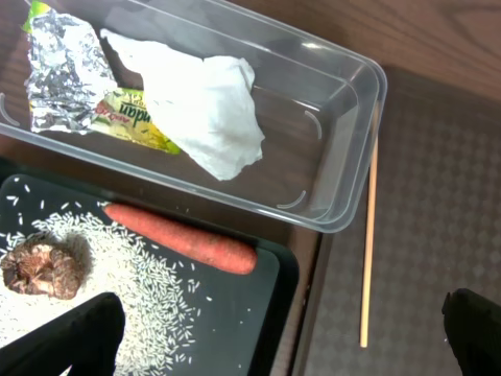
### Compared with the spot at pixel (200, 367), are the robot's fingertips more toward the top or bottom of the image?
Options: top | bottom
top

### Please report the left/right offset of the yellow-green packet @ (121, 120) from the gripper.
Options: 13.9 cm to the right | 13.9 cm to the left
13.9 cm to the left

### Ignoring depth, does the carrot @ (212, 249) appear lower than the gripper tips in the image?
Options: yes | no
no

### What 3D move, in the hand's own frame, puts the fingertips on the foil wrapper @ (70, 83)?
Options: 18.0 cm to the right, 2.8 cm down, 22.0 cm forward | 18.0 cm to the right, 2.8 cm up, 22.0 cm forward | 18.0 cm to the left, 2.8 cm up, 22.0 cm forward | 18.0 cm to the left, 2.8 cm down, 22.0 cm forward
18.0 cm to the left, 2.8 cm up, 22.0 cm forward

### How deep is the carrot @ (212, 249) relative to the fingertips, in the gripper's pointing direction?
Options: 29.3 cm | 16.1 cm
16.1 cm

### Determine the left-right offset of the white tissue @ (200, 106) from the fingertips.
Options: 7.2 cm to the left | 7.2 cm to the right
7.2 cm to the left

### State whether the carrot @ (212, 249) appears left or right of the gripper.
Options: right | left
left

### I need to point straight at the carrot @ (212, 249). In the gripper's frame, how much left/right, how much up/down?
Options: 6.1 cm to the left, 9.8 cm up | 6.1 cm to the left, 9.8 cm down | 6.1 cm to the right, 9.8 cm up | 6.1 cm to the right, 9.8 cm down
6.1 cm to the left, 9.8 cm down

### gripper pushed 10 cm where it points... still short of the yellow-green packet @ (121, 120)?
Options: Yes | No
Yes

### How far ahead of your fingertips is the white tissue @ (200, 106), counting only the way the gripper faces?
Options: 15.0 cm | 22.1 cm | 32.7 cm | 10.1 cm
22.1 cm

